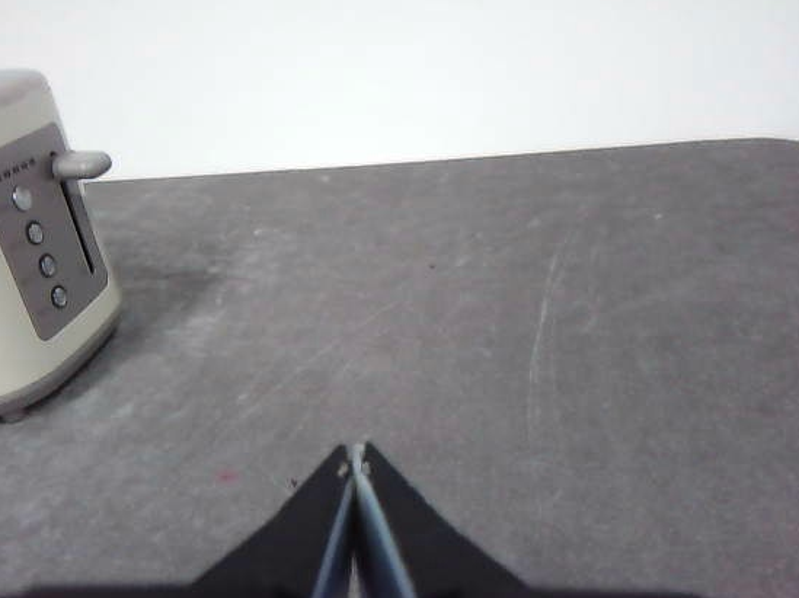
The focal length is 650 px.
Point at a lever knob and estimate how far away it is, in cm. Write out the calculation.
Pixel: (82, 165)
Edge pixels: (53, 165), (111, 165)
Size in the image = 111 - 53 = 58 px
Actual size ≈ 3.2 cm
Distance from the camera = focal length * actual size / size in the image = 650 * 3.2 / 58 = 35.9 cm
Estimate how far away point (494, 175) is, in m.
0.692
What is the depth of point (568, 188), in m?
0.633
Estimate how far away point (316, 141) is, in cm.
77.0
